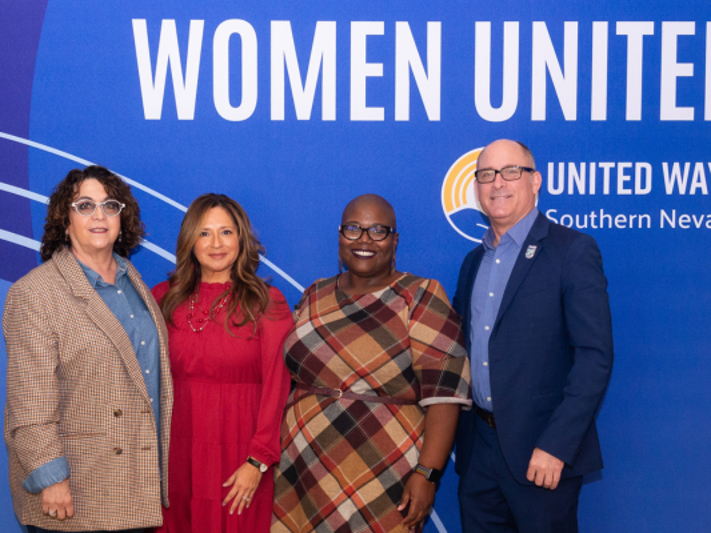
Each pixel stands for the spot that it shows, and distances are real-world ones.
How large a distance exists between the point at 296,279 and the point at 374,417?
1.01 metres

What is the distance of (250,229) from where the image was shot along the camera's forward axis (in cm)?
253

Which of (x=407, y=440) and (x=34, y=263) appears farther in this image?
(x=34, y=263)

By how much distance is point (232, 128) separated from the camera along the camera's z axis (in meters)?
2.98

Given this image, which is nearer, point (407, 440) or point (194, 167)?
point (407, 440)

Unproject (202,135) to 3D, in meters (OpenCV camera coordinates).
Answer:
(-0.77, -0.66, 2.98)

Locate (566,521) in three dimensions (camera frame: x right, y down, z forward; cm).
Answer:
(80, 98, 228)

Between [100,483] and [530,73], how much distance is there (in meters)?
2.56

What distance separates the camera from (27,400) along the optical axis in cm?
193

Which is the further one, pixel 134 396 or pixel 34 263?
pixel 34 263

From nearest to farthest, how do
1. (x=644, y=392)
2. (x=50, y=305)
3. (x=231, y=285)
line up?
1. (x=50, y=305)
2. (x=231, y=285)
3. (x=644, y=392)

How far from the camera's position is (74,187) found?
2.22m

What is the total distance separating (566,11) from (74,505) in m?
2.98

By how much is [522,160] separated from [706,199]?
1181mm

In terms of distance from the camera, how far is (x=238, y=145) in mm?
2980

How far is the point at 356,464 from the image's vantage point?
7.38 ft

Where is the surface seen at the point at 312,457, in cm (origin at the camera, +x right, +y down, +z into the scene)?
(-16, 73, 229)

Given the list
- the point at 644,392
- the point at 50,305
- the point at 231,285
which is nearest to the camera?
the point at 50,305

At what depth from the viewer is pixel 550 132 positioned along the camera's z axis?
293cm

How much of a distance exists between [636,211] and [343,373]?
172cm

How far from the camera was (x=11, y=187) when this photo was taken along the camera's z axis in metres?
2.99

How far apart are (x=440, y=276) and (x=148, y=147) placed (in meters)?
1.60

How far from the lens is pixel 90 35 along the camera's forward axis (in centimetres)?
296
